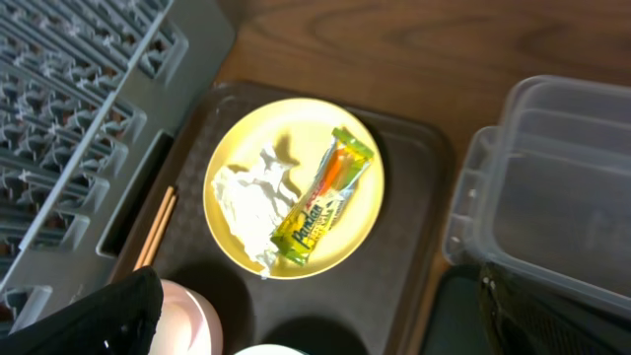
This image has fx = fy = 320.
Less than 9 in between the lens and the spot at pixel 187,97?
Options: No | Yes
No

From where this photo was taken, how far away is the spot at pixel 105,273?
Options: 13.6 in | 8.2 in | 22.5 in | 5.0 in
13.6 in

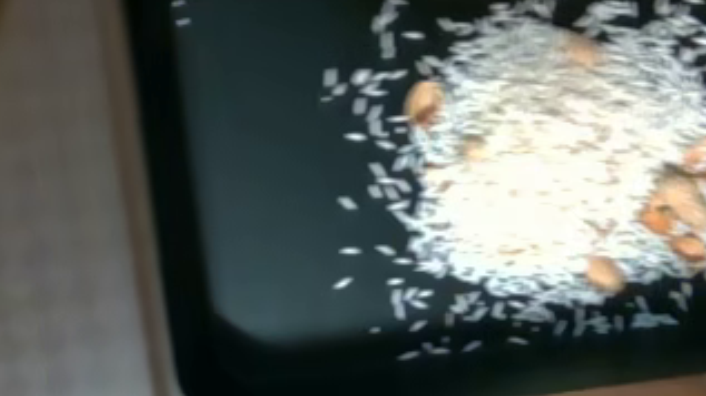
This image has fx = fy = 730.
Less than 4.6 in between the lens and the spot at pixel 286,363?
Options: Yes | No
No

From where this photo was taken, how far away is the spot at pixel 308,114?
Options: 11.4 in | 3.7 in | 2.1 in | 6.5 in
11.4 in

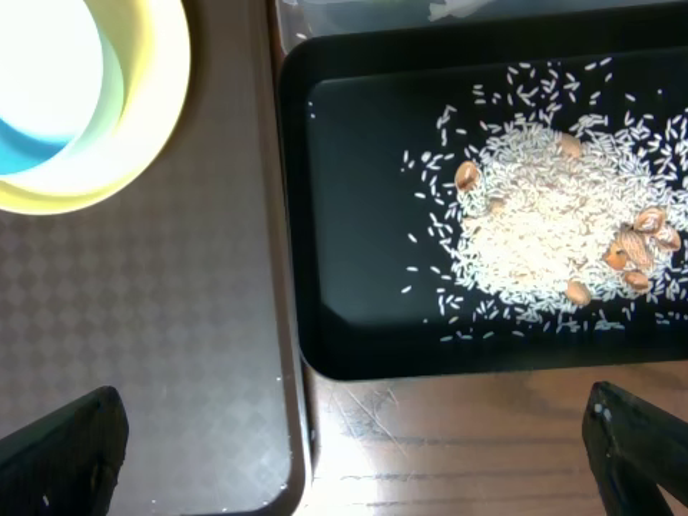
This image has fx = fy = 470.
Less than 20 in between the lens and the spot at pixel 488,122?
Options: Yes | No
Yes

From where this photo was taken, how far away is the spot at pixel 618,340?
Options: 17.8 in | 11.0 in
11.0 in

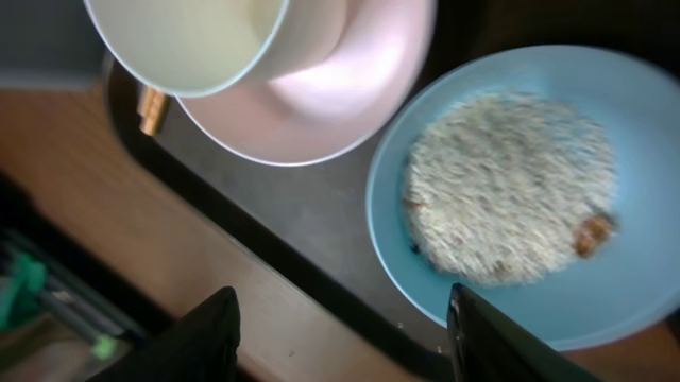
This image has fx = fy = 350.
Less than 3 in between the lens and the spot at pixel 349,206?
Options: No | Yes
No

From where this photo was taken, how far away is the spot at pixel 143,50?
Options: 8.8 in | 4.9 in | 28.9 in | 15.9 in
4.9 in

